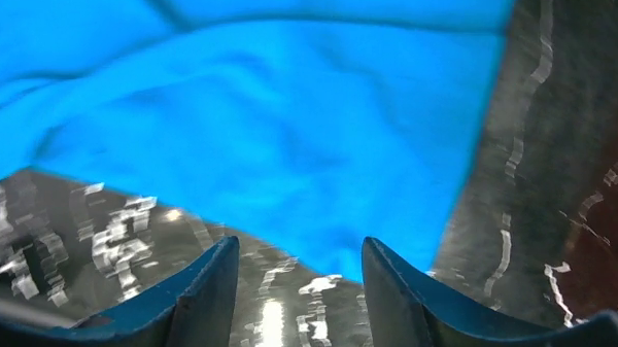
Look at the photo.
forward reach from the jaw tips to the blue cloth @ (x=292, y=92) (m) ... 0.11
